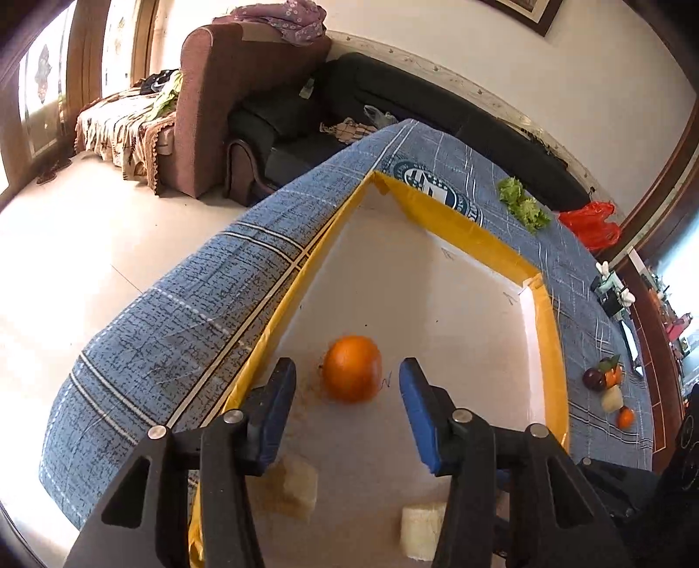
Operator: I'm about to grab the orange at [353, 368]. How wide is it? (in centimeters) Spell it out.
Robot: Three centimetres
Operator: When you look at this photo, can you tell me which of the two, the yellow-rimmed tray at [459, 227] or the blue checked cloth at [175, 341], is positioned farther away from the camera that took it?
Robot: The yellow-rimmed tray
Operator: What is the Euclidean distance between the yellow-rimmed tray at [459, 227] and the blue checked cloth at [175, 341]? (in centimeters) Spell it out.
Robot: Twenty-seven centimetres
